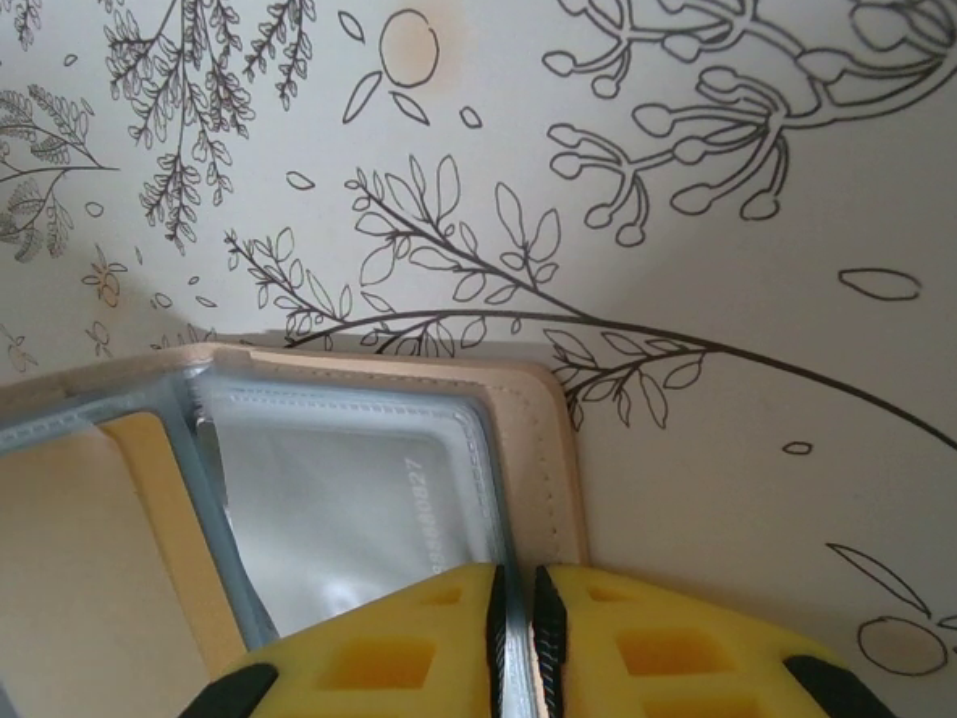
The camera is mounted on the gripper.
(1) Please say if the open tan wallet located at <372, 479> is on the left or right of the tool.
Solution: The answer is left.
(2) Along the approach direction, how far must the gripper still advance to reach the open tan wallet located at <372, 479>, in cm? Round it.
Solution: The open tan wallet located at <372, 479> is 1 cm ahead.
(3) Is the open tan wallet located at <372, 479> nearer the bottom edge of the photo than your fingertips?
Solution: No.
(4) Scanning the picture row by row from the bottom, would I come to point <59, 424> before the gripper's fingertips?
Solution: No.
